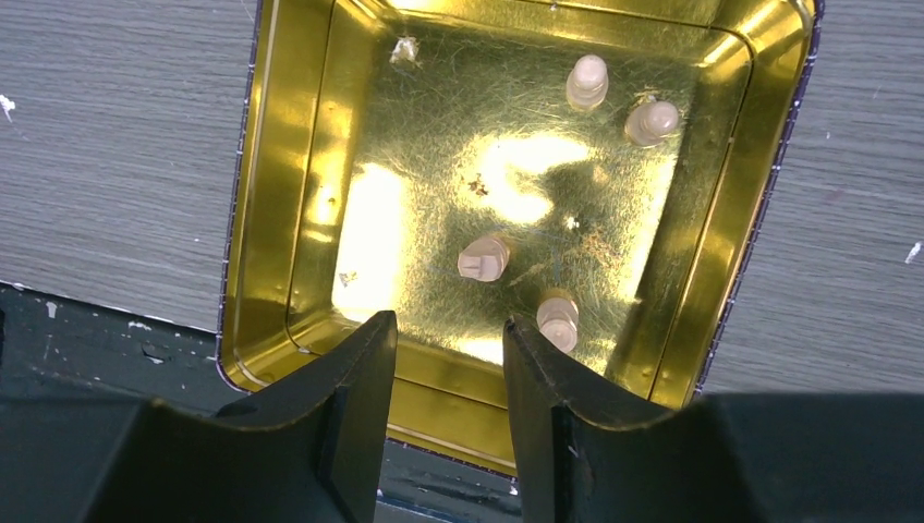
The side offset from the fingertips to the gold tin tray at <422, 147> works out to 1.1 cm left.
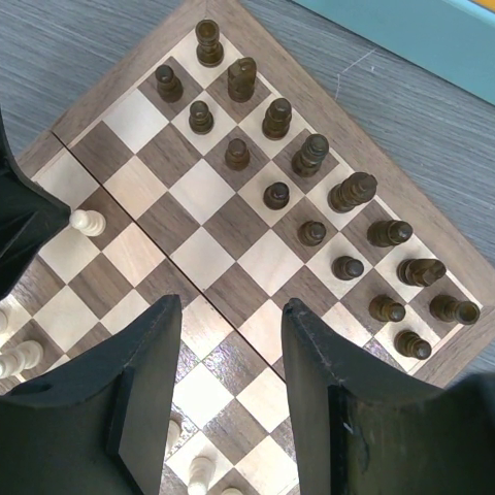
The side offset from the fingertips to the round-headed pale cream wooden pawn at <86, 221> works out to 8.3 cm left.
